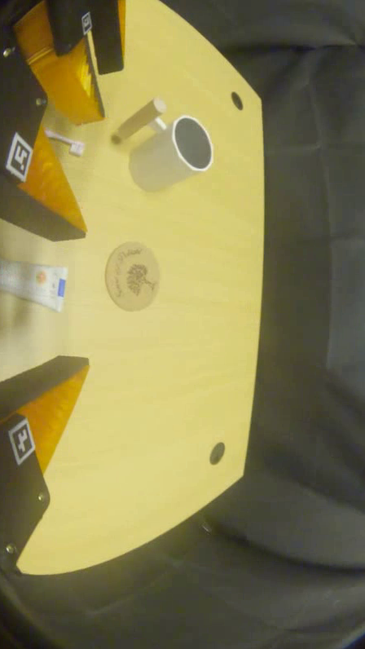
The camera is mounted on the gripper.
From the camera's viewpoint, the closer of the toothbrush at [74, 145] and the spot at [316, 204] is the toothbrush at [74, 145].
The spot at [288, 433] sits 0.58 m from the camera.
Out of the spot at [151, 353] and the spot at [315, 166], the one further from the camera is the spot at [315, 166].
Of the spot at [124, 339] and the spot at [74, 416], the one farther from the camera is the spot at [124, 339].
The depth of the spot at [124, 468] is 0.35 m.
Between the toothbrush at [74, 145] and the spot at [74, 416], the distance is 0.33 m.
